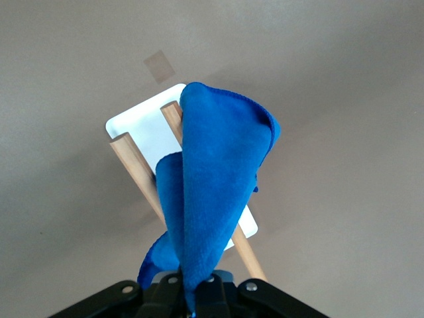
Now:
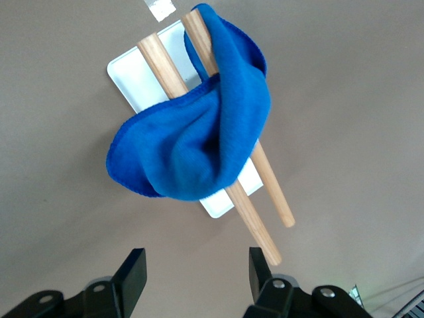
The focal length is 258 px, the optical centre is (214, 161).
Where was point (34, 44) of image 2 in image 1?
[43, 100]
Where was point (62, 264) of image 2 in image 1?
[48, 289]
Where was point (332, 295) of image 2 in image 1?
on the gripper
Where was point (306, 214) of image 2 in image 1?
[293, 269]
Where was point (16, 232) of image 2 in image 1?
[10, 258]
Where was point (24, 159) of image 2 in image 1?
[24, 196]
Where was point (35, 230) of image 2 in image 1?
[27, 258]
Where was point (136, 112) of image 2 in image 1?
hidden
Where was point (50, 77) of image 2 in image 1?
[54, 128]
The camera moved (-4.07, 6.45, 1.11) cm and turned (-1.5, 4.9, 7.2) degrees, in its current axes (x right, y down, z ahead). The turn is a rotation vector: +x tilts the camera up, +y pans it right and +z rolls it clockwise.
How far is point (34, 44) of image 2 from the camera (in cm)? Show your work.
In image 1: (43, 100)
Lens distortion: small
Without the rotation = (43, 100) rotated by (1.5, -4.9, -7.2) degrees = (1, 114)
Parallax in y = 114 - 44 = 70 px
Pixels from centre = 114 - 161 = -47 px
Depth = (focal length * move down - pixels from centre * move ahead) / parallax = (258 * 6.45 - (-47) * 1.11) / 70 = (1664.1 - (-52.17)) / 70 = 1716.27 / 70 = 24.5 cm
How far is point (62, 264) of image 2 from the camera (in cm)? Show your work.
In image 1: (48, 289)
Lens distortion: small
Without the rotation = (48, 289) rotated by (1.5, -4.9, -7.2) degrees = (36, 310)
Parallax in y = 310 - 264 = 46 px
Pixels from centre = 310 - 161 = 149 px
Depth = (focal length * move down - pixels from centre * move ahead) / parallax = (258 * 6.45 - 149 * 1.11) / 46 = (1664.1 - 165.39) / 46 = 1498.71 / 46 = 32.6 cm
